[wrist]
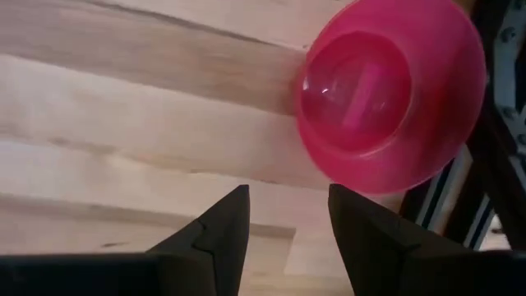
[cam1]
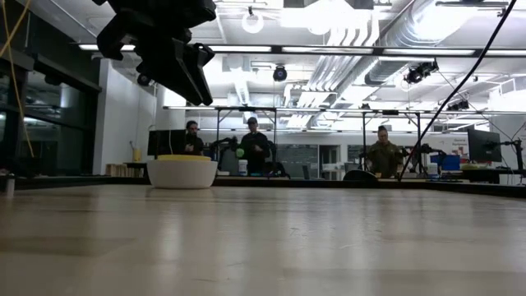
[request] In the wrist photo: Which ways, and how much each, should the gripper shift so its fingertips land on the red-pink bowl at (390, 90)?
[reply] 8.3 cm to the right; 2.7 cm up; 10.6 cm forward
